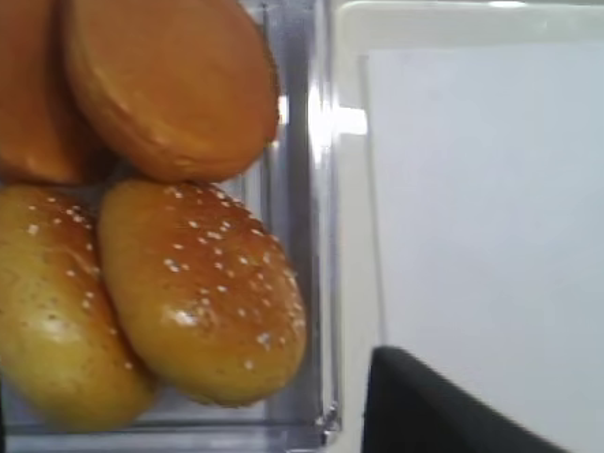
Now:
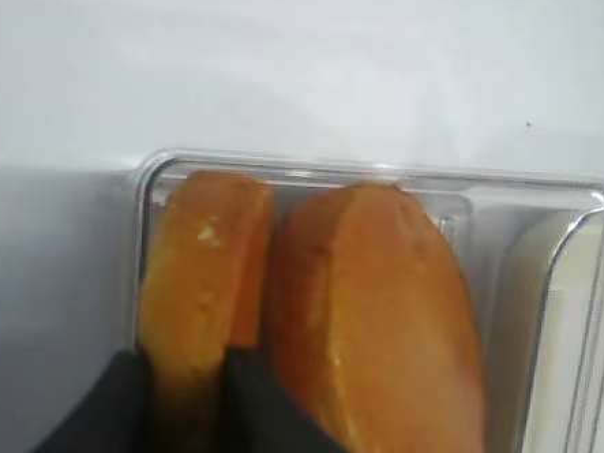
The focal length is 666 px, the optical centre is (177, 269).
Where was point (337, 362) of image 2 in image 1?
[87, 5]
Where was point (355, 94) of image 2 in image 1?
out of view
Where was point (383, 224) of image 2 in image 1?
out of view
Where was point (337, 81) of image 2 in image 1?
out of view
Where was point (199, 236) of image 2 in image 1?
out of view
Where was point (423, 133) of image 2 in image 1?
out of view
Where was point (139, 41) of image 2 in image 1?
out of view
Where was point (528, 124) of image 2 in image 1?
out of view
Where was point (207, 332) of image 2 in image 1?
out of view
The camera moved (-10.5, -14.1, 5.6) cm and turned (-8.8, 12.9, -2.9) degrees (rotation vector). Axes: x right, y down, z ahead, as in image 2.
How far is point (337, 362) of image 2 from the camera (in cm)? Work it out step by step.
In image 1: (87, 5)
Lens distortion: small
With the camera's turn undone = (87, 5) rotated by (8.8, -12.9, 2.9) degrees = (-69, -152)
Disparity in y = -152 − 362 = -514 px
Pixels from centre = -152 − 269 = -421 px
Depth = (focal length × move down − pixels from centre × move ahead) / disparity = (666 × (-14.1) − (-421) × 5.6) / (-514) = (-9390.6 − (-2357.6)) / (-514) = -7033 / (-514) = 13.7 cm
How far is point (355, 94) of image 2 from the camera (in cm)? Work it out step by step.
In image 1: out of view, so can't triangulate
Depth ≈ 20.2 cm
